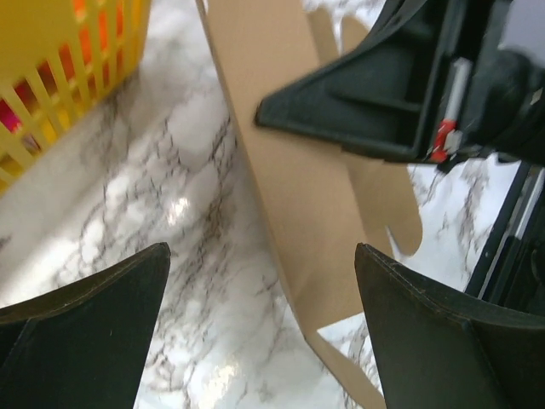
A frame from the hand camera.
To reach the basket @ (66, 50) from the image centre, should the gripper move towards or away from the image's left edge? towards
To spot the basket @ (66, 50) near the beginning of an edge-to-edge sweep of the photo, should the sweep begin at the left or right edge? left
